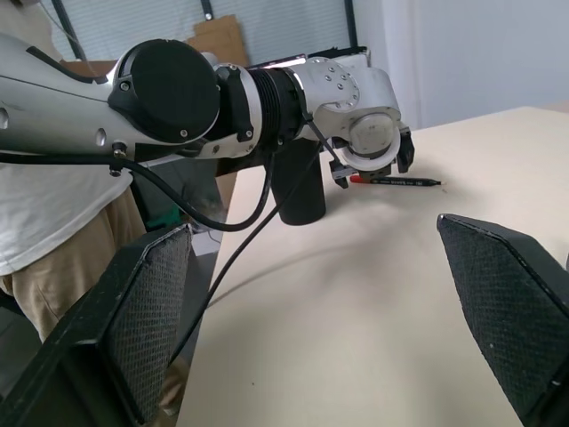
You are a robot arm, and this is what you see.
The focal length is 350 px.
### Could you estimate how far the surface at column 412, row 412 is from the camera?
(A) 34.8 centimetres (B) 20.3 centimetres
(B) 20.3 centimetres

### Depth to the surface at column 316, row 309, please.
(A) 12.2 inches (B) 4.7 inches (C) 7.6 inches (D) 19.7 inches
(A) 12.2 inches

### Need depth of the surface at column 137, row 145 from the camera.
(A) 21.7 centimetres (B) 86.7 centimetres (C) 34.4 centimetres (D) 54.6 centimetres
(A) 21.7 centimetres

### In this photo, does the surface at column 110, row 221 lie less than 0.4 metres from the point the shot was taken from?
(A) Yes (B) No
(B) No

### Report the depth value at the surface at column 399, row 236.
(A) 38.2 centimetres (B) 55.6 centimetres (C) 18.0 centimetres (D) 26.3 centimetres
(A) 38.2 centimetres

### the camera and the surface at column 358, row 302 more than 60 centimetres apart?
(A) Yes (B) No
(B) No

